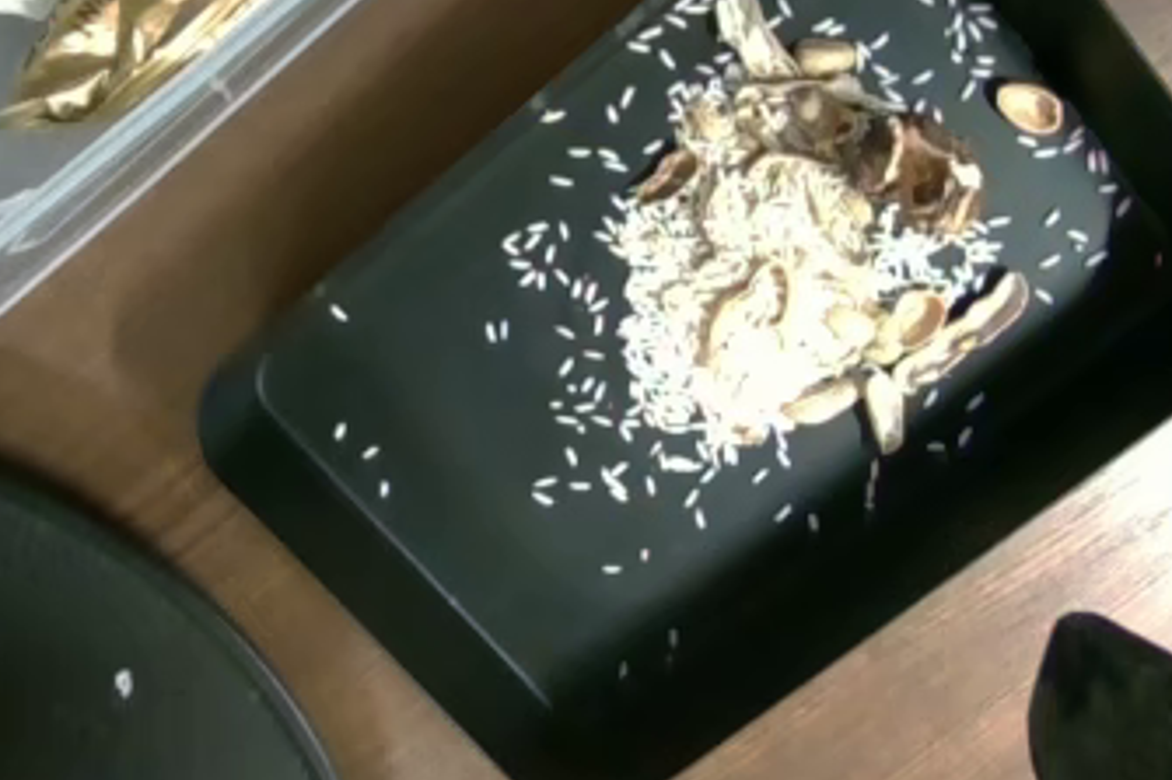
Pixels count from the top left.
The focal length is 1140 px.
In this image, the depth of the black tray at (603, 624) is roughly 38cm.
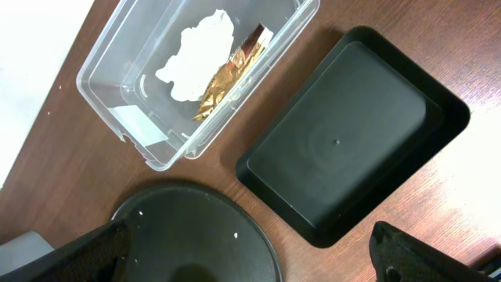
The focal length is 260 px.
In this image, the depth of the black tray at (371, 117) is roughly 36cm.
